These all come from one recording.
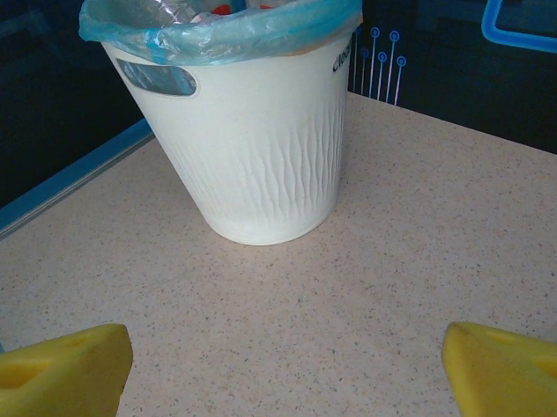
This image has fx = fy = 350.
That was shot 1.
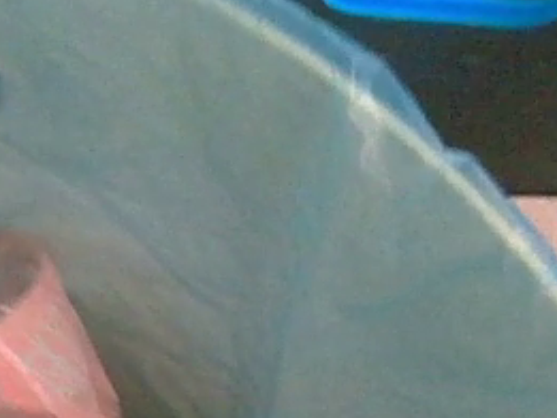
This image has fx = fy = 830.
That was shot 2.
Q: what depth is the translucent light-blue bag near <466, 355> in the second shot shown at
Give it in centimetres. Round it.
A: 13 centimetres.
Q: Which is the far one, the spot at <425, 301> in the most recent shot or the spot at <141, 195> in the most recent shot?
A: The spot at <141, 195> in the most recent shot.
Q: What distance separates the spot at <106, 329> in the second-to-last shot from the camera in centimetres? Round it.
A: 8 centimetres.
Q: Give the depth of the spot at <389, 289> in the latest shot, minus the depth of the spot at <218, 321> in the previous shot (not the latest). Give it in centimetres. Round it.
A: -28 centimetres.
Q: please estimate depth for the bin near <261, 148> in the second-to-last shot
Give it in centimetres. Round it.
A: 34 centimetres.
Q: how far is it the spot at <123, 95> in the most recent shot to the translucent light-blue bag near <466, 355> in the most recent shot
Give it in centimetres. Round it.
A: 7 centimetres.
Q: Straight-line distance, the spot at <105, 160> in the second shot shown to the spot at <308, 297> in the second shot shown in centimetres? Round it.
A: 5 centimetres.
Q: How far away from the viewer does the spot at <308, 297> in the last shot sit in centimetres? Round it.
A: 15 centimetres.
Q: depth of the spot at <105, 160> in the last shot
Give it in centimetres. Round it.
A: 16 centimetres.
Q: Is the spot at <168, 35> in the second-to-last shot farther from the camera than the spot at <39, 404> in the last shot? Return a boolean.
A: True
